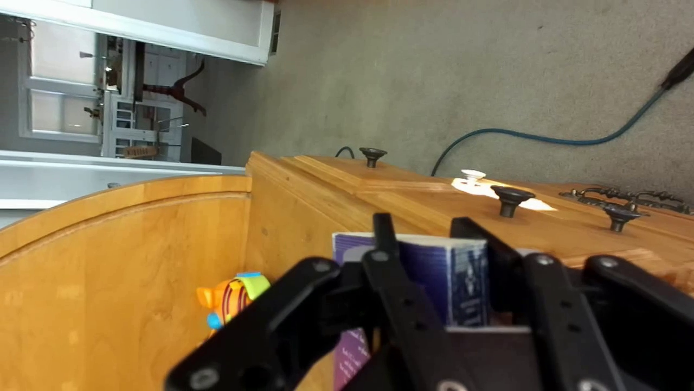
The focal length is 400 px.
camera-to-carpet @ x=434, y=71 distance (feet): 4.3
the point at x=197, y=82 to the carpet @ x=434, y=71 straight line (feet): 16.1
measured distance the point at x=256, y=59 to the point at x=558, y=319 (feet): 10.1
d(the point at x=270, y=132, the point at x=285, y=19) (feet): 2.4
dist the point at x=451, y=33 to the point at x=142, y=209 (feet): 3.7
